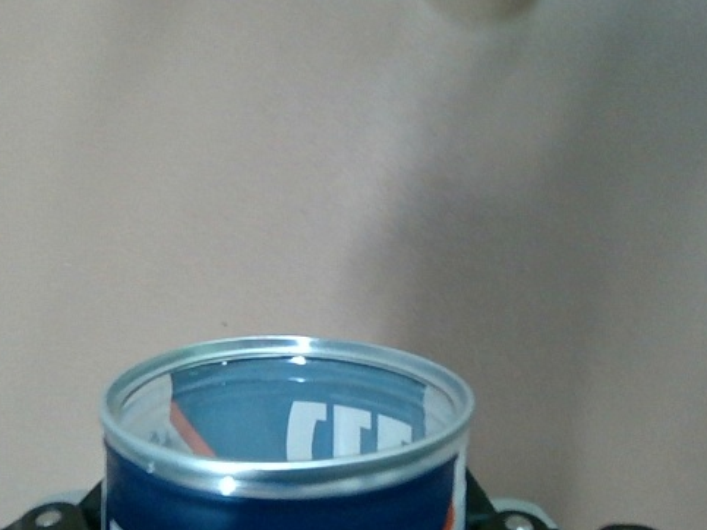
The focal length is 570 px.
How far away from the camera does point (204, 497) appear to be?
0.272 ft

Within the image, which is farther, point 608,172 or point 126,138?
point 126,138

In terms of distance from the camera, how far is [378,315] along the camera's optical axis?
0.891 ft

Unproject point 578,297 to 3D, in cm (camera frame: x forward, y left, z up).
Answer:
(26.1, -10.2, -1.5)

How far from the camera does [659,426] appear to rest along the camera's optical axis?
9.92 inches

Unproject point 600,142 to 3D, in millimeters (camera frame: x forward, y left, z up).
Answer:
(267, -115, 57)

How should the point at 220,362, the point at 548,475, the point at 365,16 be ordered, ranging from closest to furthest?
the point at 220,362 → the point at 548,475 → the point at 365,16

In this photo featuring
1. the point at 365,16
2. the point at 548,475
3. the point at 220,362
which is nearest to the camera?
the point at 220,362

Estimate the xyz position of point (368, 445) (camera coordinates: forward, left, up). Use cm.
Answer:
(14.5, -0.4, -4.6)

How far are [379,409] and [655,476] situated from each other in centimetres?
17.3

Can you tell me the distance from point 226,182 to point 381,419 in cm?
18.0

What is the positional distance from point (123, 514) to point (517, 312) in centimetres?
20.7

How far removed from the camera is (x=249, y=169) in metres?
0.287

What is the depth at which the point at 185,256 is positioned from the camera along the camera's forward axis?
28.6 centimetres

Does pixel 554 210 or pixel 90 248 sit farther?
pixel 90 248

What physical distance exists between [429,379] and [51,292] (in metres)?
0.227

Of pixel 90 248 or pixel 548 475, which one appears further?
pixel 90 248

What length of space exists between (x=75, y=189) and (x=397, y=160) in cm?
17.1

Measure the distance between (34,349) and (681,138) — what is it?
335 mm

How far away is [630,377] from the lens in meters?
0.255

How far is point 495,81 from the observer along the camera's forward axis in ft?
0.904

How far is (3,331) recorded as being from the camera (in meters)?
0.293

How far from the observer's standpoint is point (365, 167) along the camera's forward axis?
0.917 feet
